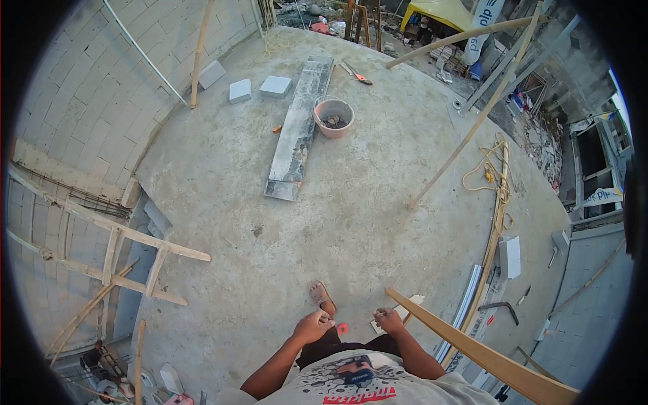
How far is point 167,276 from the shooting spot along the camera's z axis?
129.3cm

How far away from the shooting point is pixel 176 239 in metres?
1.357

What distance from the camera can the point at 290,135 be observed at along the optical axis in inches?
55.66

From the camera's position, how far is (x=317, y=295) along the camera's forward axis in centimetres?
122.2

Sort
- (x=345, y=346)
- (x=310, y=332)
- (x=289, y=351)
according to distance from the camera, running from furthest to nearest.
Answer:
1. (x=345, y=346)
2. (x=310, y=332)
3. (x=289, y=351)

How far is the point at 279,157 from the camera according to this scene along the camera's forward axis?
138.6cm

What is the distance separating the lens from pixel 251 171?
1466mm

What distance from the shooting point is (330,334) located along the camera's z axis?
70.0 centimetres

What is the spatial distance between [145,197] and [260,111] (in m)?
1.513

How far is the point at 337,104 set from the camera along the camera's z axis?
1.339m

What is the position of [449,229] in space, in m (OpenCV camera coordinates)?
(0.934, 0.169, 1.320)

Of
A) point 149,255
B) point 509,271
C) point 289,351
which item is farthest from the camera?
point 149,255

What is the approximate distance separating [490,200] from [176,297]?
272.7 centimetres

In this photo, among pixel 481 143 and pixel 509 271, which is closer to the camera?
pixel 509 271

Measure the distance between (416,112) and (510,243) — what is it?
1316 mm

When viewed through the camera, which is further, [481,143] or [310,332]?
[481,143]

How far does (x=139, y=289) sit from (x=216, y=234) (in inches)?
28.99

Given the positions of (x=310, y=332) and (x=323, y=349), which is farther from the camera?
(x=323, y=349)

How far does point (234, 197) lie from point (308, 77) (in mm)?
1141

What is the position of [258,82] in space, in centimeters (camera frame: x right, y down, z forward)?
(-58.5, -113.8, 158.7)

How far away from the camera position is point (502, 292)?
3.638ft

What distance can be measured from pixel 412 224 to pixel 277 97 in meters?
1.454

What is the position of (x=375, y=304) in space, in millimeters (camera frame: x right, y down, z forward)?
(350, 656, 1243)
